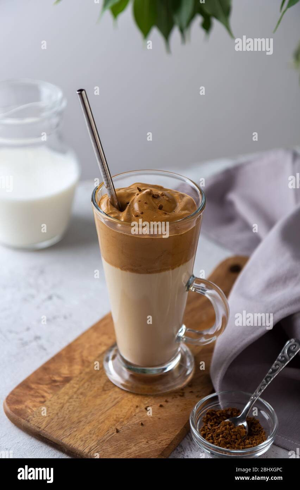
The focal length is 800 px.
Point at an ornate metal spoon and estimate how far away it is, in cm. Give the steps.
Location: (267, 379)
Opposite edges: (235, 426), (297, 339)
Span in the image = √((297 − 235)² + (426 − 339)²) = 107 px
Physical span ≈ 7.4 cm
Distance = focal length × physical span / span in the image = 800 × 7.4 / 107 = 55.3 cm
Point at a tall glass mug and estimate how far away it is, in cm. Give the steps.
Location: (154, 289)
Opposite edges: (150, 170), (158, 391)
Span in the image = √((158 − 150)² + (391 − 170)²) = 221 px
Physical span ≈ 15.9 cm
Distance = focal length × physical span / span in the image = 800 × 15.9 / 221 = 57.6 cm
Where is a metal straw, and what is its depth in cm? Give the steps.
Location: (98, 148)
Opposite edges: (80, 89), (117, 208)
Span in the image = √((117 − 80)² + (208 − 89)²) = 125 px
Physical span ≈ 8.3 cm
Distance = focal length × physical span / span in the image = 800 × 8.3 / 125 = 53.1 cm
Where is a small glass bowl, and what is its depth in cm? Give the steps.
Location: (238, 403)
Opposite edges: (189, 418), (277, 428)
Span in the image = √((277 − 189)² + (428 − 418)²) = 89 px
Physical span ≈ 6.1 cm
Distance = focal length × physical span / span in the image = 800 × 6.1 / 89 = 54.8 cm
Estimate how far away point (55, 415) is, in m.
0.56
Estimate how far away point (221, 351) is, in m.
0.59
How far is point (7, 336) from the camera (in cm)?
63.9
